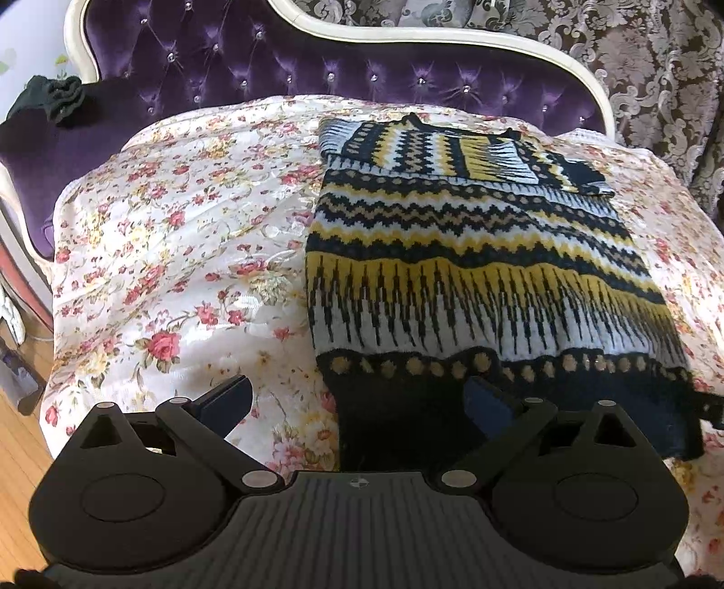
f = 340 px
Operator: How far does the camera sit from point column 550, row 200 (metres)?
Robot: 0.344 m
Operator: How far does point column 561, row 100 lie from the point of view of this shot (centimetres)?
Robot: 53.4 cm
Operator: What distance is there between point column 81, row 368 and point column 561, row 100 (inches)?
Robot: 34.1 in
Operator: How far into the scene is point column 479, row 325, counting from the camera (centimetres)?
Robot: 21.3 cm
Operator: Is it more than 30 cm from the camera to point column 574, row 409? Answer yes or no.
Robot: No
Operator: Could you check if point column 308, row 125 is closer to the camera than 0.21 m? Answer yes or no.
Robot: No
